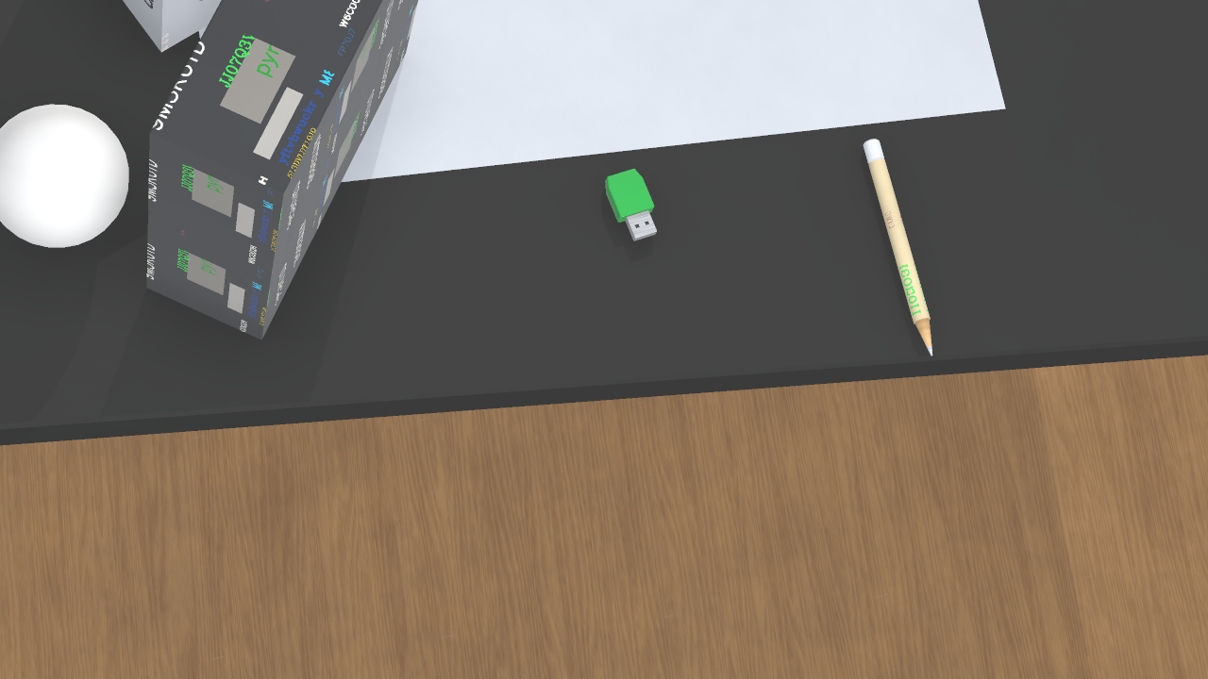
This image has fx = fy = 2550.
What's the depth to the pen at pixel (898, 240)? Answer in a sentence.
From the viewpoint of this photo, the pen at pixel (898, 240) is 1.280 meters away.
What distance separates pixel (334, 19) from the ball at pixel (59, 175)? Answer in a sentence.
The 3D distance between pixel (334, 19) and the ball at pixel (59, 175) comes to 0.170 meters.
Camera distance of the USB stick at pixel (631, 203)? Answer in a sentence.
Looking through the camera, the USB stick at pixel (631, 203) is about 1.261 meters away.
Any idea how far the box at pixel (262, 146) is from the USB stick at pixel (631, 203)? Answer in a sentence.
Taking depth into account, the box at pixel (262, 146) and the USB stick at pixel (631, 203) are 0.266 meters apart.
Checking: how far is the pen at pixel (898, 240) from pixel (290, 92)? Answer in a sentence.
From the pen at pixel (898, 240) to pixel (290, 92) it is 0.362 meters.
